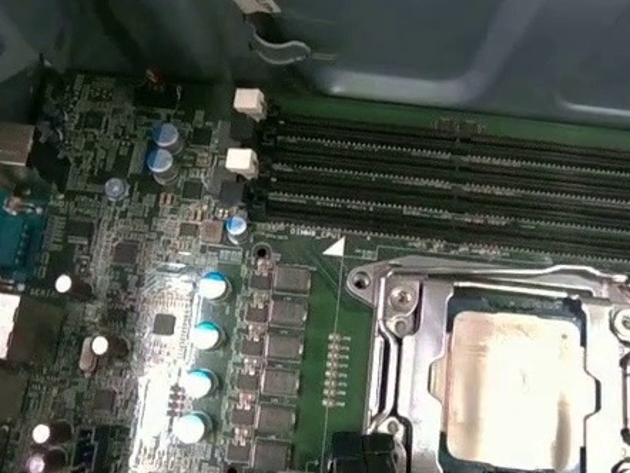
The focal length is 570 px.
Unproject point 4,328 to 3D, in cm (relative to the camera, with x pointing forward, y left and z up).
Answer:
(14.5, 7.9, -2.3)

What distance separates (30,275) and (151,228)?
0.039 m

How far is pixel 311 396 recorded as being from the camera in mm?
168

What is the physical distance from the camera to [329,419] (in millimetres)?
166

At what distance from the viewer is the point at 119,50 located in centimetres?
17.9

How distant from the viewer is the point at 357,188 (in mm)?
183

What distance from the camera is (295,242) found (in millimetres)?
180

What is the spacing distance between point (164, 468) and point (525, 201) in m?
0.138

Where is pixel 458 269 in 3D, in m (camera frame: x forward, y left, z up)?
(0.176, -0.045, -0.010)

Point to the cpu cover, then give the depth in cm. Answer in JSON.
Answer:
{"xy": [421, 322], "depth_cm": 16.9}

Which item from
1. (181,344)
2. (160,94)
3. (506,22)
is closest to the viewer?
(506,22)

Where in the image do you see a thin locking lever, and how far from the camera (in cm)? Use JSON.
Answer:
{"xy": [513, 272], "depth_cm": 17.7}

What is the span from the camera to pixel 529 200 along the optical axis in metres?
0.183

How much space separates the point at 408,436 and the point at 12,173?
0.139 meters

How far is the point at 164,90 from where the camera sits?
0.193 metres

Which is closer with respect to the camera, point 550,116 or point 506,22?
point 506,22

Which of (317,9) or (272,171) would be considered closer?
(317,9)

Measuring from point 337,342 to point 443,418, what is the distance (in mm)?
38

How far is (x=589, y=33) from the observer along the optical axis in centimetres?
15.0
